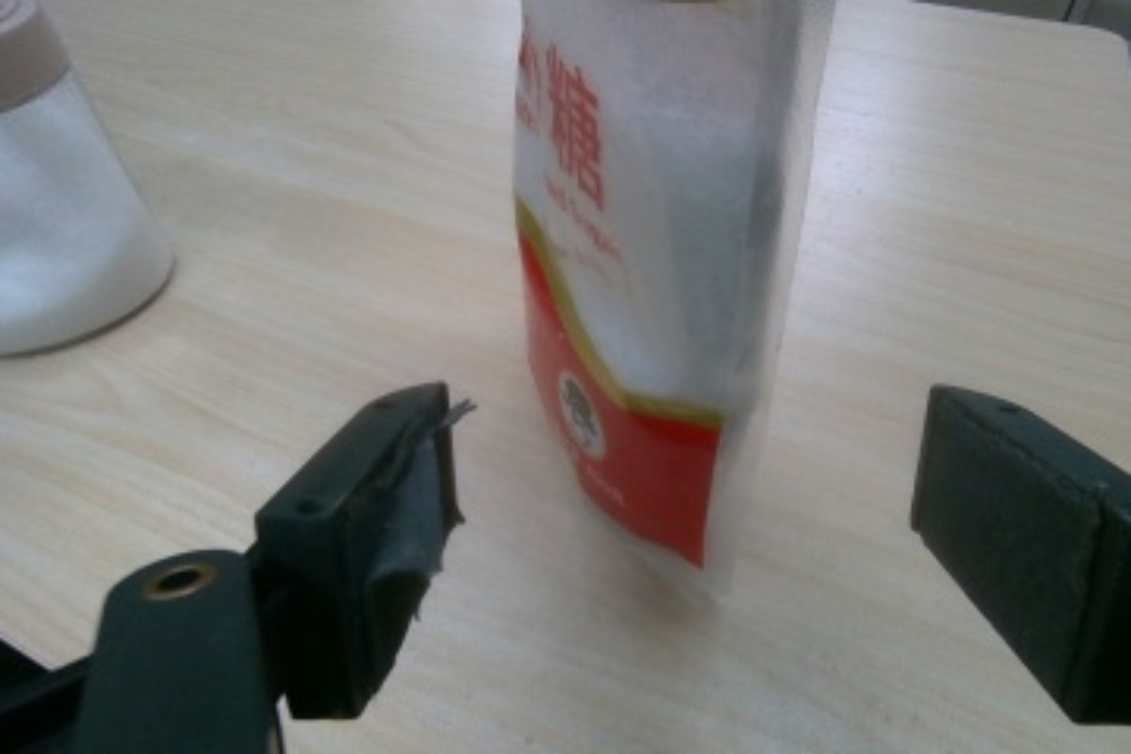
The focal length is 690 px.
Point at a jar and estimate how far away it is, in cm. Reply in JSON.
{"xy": [42, 202], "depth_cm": 20.5}
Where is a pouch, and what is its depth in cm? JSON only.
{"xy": [648, 268], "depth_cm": 11.4}
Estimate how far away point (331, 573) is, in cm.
6.6
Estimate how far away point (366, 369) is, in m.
0.225
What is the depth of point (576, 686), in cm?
15.5
